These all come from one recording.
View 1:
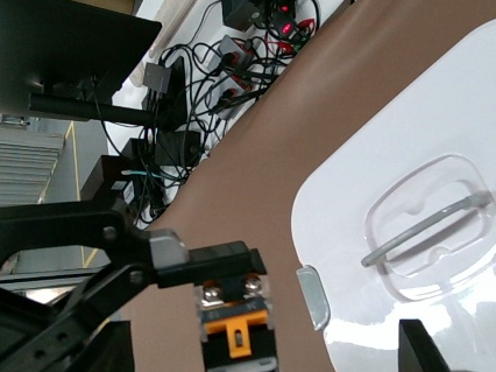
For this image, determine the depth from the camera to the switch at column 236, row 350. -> Somewhere near 0.196 m.
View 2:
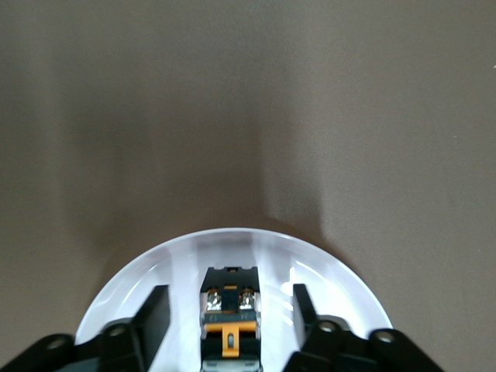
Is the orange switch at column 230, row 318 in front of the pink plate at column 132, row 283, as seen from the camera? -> Yes
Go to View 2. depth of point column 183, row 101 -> Its depth is about 0.165 m.
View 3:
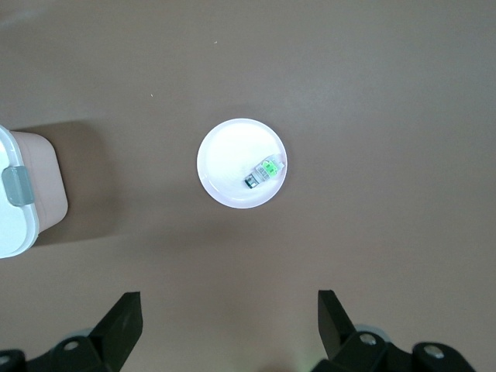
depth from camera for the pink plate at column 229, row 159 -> Depth: 0.619 m.
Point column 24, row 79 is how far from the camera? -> The camera is 0.609 m from point column 24, row 79.
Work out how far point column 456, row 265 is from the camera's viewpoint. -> Point column 456, row 265 sits about 0.652 m away.
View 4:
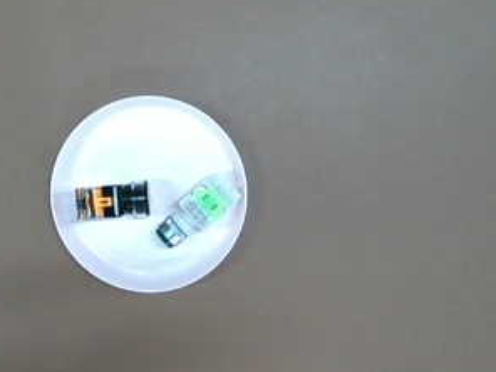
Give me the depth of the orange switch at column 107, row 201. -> It's 0.596 m away.
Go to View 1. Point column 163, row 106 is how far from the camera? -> It's roughly 1.145 m from the lens.
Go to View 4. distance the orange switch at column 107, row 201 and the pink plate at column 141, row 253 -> Somewhere around 0.059 m.
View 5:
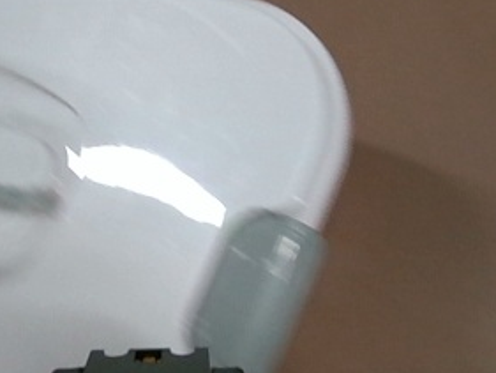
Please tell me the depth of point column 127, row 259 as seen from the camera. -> Somewhere near 0.275 m.
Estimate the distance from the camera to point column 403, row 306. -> Depth: 0.395 m.
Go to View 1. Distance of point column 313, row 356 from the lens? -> The depth is 0.685 m.
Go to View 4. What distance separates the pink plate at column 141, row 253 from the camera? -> Its depth is about 0.610 m.
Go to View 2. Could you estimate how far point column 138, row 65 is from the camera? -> I'd say 0.163 m.
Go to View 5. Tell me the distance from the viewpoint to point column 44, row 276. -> Roughly 0.283 m from the viewpoint.
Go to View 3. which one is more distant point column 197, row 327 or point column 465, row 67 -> Point column 197, row 327 sits farther back.
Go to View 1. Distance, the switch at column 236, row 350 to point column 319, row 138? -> It comes to 0.529 m.
